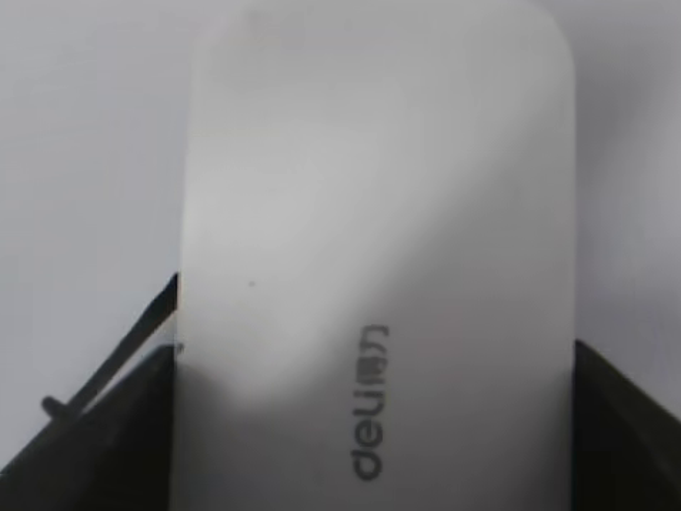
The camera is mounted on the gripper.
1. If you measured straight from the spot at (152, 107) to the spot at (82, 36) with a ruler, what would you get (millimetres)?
About 23 mm.
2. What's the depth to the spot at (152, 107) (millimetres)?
Roughly 165 mm from the viewpoint.
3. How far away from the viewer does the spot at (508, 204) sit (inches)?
It's about 4.0 in away.
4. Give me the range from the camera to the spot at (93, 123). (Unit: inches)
I'd estimate 6.5 in.
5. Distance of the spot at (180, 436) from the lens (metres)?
Estimated at 0.107 m.
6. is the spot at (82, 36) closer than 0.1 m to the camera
Nope.
